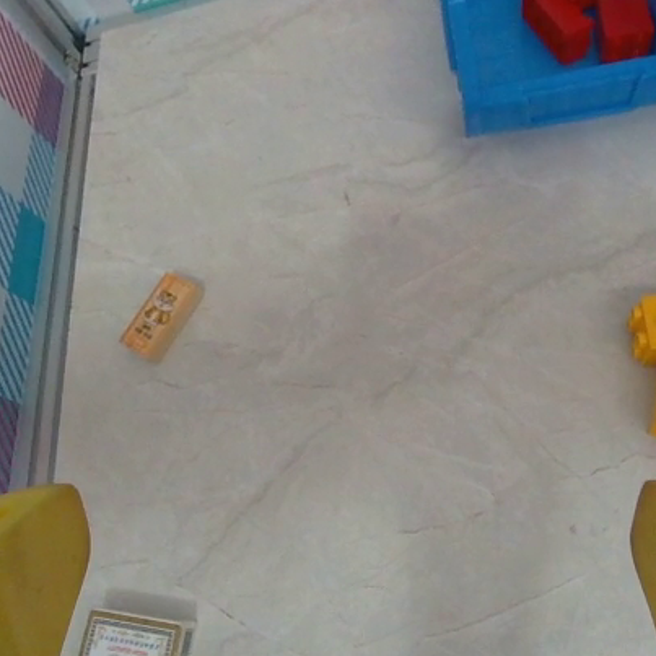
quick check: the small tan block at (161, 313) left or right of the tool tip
Left.
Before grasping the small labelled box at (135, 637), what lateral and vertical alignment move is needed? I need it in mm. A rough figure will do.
121 millimetres left, 263 millimetres down.
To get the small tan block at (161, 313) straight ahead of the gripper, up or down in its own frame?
Down.
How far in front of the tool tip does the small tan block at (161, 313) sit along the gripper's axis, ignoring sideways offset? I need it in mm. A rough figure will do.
About 322 millimetres.
